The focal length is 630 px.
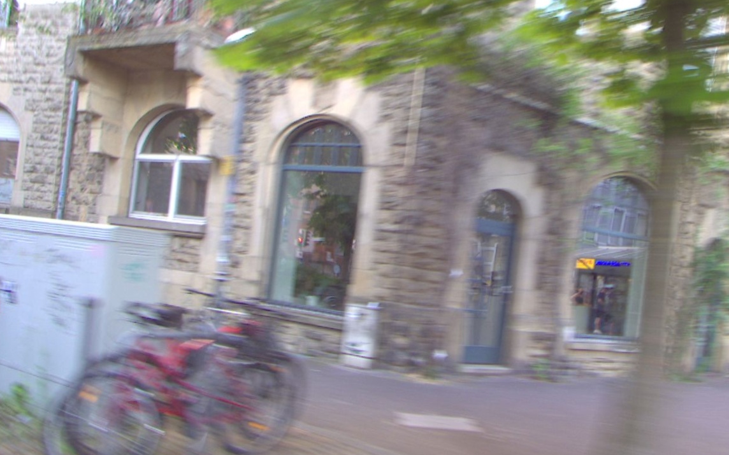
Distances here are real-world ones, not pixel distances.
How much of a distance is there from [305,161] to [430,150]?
2865 millimetres

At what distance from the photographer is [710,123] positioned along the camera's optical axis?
3008 millimetres

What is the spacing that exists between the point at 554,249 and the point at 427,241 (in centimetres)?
233

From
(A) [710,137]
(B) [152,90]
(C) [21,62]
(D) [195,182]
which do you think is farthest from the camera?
(D) [195,182]

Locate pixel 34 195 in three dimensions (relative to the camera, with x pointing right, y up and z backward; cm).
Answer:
(-636, 55, -1314)

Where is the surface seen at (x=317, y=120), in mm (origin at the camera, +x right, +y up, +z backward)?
(-689, 1549, -9854)

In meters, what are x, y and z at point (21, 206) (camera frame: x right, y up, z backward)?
(-6.65, 0.36, -13.27)

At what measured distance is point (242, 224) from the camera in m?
10.3

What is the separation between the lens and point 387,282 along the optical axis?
28.7 ft

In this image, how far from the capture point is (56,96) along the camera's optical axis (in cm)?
1316

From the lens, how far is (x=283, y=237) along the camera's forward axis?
1058 cm

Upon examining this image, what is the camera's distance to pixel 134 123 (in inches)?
474

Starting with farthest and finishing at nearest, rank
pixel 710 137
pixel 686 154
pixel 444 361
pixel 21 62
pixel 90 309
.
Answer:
1. pixel 21 62
2. pixel 444 361
3. pixel 90 309
4. pixel 710 137
5. pixel 686 154

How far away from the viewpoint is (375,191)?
904cm

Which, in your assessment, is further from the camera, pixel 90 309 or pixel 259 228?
pixel 259 228

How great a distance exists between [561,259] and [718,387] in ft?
12.9

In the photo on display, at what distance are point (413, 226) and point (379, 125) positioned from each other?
1532 millimetres

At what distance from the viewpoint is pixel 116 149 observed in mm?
12112

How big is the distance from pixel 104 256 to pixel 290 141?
555 centimetres

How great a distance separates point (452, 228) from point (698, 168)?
551cm

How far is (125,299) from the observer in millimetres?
5029

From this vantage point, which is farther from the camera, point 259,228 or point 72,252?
point 259,228

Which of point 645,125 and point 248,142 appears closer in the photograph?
point 645,125
